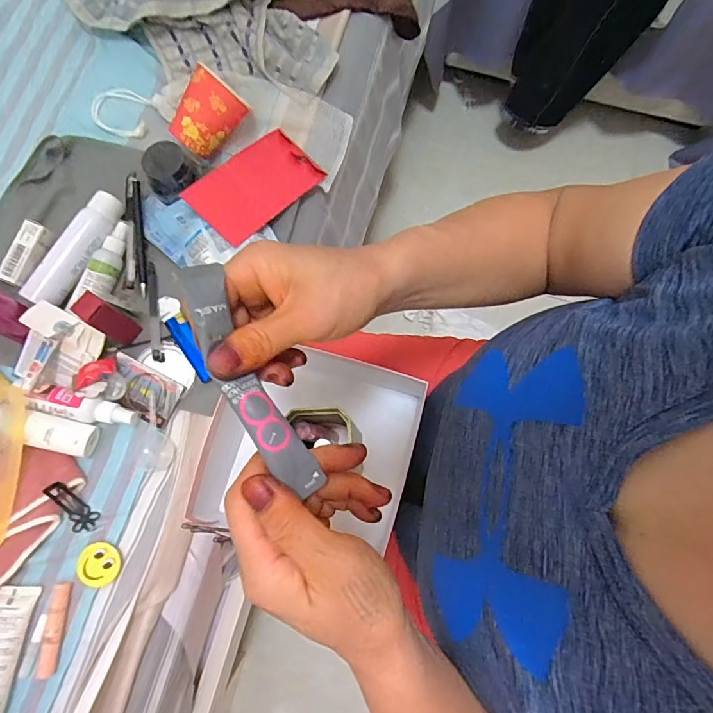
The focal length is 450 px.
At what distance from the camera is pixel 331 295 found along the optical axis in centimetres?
24.8

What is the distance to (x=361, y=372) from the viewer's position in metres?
0.546

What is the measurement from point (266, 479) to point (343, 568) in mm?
55

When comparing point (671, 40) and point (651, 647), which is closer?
point (651, 647)

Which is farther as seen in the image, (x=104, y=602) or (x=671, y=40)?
(x=671, y=40)

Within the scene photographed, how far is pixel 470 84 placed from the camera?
3.721 ft

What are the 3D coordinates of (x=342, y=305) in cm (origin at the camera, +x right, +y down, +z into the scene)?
(-0.8, -2.8, 25.0)

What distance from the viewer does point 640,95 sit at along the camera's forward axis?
1021mm

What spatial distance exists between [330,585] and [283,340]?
0.120 metres

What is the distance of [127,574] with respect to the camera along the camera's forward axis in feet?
1.551

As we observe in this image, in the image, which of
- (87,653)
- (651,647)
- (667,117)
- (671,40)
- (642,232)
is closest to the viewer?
(651,647)

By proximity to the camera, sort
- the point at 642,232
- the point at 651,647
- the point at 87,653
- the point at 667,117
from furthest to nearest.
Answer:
the point at 667,117 → the point at 87,653 → the point at 642,232 → the point at 651,647

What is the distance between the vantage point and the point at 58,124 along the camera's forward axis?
58.7 centimetres

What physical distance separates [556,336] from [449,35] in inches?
39.71

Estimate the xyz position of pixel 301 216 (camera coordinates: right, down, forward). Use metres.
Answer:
(-0.070, -0.177, 0.575)

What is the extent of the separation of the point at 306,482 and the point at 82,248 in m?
0.443

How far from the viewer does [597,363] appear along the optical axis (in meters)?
0.246

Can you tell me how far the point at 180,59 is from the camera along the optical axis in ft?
1.983

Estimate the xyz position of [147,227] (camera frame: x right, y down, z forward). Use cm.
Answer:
(-24.7, -15.2, 53.8)

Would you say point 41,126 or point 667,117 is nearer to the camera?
point 41,126

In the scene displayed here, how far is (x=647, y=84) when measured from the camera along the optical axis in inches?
39.24

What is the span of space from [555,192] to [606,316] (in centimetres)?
14.6

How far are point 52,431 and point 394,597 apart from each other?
0.417 m
